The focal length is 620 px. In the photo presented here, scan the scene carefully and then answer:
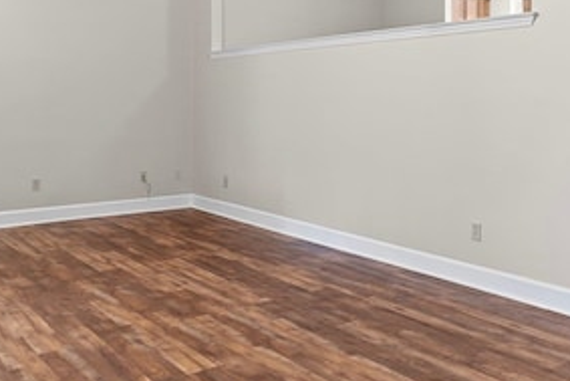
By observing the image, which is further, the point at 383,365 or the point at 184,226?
the point at 184,226

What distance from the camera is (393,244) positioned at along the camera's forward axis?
4.77 meters

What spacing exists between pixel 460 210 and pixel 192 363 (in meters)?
2.12

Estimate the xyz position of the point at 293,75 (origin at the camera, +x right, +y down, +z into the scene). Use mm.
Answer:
(75, -1070, 5653)

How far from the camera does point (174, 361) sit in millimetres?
3085

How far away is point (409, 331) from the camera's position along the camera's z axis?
3.44 meters

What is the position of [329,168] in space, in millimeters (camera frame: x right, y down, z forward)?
(379, -208, 5346)

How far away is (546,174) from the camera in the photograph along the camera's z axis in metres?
3.73

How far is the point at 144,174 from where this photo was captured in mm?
6831

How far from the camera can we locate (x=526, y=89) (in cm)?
376

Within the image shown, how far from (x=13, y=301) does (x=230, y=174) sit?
2.96 meters

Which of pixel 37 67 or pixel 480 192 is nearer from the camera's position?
pixel 480 192

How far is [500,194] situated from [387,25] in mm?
5974

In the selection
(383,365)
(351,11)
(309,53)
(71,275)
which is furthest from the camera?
(351,11)

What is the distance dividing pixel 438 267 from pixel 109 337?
2238 mm

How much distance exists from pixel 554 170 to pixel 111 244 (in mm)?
3527

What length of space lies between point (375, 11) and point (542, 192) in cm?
620

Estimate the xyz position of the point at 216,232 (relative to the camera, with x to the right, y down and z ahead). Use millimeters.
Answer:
(-626, 360, 5848)

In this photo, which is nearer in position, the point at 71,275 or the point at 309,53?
the point at 71,275

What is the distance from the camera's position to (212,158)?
6855 millimetres

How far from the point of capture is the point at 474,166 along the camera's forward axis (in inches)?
163

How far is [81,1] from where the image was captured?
621 centimetres

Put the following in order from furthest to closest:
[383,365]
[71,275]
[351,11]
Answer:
[351,11] > [71,275] > [383,365]
